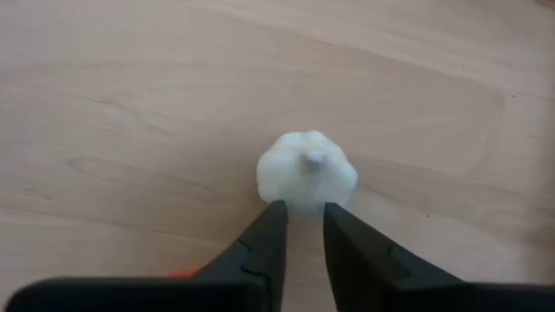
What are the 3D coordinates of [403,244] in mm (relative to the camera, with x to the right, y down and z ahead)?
(57, 41, 140)

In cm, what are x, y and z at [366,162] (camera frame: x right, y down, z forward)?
(4.0, 0.3, 13.9)

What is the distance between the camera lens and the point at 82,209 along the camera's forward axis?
12.1 cm

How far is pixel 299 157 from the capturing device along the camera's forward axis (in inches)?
4.79

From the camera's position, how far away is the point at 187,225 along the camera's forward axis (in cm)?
12.6

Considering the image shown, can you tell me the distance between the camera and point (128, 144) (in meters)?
0.124

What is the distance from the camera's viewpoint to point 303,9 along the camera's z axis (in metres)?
0.136

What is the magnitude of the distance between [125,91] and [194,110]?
0.092ft

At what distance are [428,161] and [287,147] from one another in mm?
69

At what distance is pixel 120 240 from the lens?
122 mm

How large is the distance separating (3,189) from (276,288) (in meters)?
0.116

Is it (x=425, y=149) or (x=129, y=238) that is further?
(x=425, y=149)

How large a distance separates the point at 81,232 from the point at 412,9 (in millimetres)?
173

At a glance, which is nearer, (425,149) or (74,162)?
(74,162)

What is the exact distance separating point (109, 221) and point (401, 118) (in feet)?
0.434

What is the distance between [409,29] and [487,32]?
4.1cm

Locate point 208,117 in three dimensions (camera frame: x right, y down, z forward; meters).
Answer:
(-0.029, -0.016, 0.129)

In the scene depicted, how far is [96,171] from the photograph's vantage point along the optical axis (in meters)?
0.122

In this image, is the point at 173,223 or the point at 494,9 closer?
the point at 173,223

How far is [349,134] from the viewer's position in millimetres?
138

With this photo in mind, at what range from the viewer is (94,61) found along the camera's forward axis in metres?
0.123
